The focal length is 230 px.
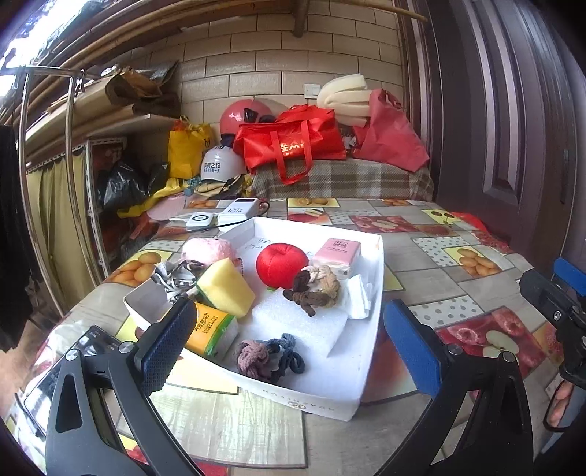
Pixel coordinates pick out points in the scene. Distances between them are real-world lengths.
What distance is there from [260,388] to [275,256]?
0.168 metres

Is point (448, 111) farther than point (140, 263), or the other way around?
point (448, 111)

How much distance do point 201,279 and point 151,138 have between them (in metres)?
1.178

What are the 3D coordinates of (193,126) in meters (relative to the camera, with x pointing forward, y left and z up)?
(0.885, 0.444, 0.522)

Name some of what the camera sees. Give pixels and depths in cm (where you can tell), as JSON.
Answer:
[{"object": "yellow sponge", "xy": [227, 287], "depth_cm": 22.1}, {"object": "shallow white tray", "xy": [368, 370]}, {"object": "red plush apple", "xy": [281, 261], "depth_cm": 27.5}]

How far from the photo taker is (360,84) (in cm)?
71.3

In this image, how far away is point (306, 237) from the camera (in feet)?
1.317

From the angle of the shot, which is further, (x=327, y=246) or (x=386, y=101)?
(x=386, y=101)

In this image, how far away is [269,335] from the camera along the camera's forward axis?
0.708 feet

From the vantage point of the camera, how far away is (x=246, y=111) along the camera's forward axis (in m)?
0.814

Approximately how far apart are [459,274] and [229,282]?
371 millimetres

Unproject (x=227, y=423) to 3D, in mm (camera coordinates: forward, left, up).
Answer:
(128, 48, -144)

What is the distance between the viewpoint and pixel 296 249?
0.298 meters

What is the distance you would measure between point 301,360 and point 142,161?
128.9 centimetres

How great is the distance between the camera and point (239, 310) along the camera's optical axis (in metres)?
0.225

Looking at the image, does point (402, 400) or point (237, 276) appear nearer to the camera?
point (402, 400)

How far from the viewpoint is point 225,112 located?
851mm

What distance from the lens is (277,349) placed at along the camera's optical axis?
18.5 cm
